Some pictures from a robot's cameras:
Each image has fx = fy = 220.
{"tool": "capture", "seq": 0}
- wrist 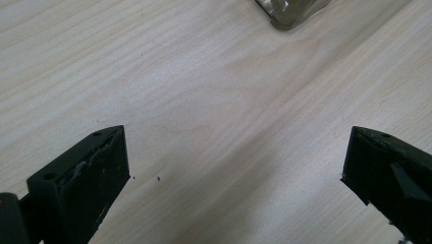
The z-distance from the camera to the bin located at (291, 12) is 14.0 centimetres.
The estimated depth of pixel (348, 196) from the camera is 13.1 centimetres.
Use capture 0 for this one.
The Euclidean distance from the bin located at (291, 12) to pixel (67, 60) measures 14.1 centimetres.
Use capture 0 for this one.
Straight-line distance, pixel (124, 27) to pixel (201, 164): 9.7 centimetres.
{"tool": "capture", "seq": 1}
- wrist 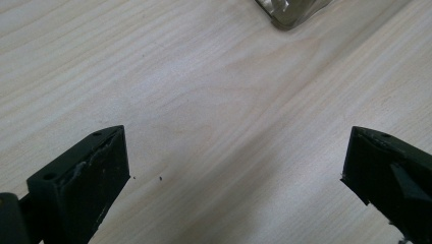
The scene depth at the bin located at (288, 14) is 14.2 centimetres.
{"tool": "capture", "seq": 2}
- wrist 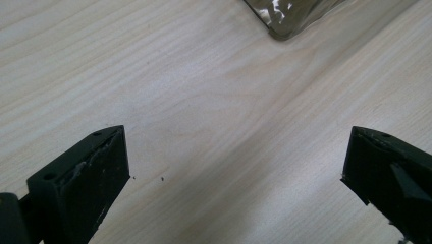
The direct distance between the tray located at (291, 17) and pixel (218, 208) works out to 13.4 centimetres.
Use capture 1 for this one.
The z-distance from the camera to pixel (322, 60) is 14.5 centimetres.
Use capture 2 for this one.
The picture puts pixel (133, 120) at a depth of 13.8 centimetres.
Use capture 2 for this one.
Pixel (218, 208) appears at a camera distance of 13.1 centimetres.
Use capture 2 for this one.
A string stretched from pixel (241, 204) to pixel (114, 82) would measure 11.1 centimetres.
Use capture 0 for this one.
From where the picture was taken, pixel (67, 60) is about 13.2 centimetres away.
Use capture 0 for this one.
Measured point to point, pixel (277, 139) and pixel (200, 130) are 4.7 centimetres apart.
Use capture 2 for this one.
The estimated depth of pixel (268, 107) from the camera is 14.6 centimetres.
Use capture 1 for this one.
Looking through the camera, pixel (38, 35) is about 13.5 centimetres away.
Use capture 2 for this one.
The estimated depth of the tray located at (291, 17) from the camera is 15.0 centimetres.
